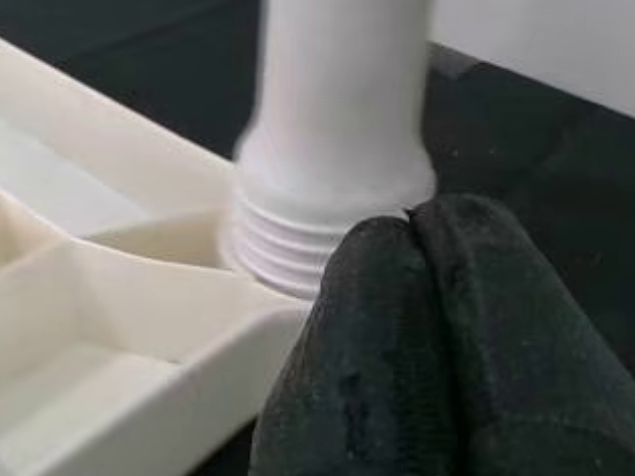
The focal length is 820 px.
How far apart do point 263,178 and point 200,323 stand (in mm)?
38

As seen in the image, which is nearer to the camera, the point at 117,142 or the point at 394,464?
the point at 394,464

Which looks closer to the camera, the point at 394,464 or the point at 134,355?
the point at 394,464

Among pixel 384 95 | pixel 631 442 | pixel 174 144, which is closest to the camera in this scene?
pixel 631 442

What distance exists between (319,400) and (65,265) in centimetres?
15.2

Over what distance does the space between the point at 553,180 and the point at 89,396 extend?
0.204 meters

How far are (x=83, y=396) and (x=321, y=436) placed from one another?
0.462 feet

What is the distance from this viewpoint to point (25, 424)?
18.5cm

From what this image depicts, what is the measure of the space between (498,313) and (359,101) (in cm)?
11.4

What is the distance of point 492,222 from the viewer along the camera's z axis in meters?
0.082

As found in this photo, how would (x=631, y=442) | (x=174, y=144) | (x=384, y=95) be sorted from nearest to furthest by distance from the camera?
(x=631, y=442), (x=384, y=95), (x=174, y=144)

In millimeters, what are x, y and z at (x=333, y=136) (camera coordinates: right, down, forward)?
(4, -23, 182)

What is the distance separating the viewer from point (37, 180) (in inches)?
10.98

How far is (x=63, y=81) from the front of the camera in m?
0.274

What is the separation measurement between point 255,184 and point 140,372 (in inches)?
2.05

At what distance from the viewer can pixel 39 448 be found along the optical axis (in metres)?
0.181

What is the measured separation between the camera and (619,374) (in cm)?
6.6

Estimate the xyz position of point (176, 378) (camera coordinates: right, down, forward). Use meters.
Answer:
(-0.029, 0.028, 0.175)

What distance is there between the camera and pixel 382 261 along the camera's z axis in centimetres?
7.9

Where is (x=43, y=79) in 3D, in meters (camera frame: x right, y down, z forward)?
(-0.093, -0.054, 0.282)

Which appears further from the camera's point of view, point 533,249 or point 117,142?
point 117,142

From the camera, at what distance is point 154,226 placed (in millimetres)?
213

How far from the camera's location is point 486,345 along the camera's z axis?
0.067 m
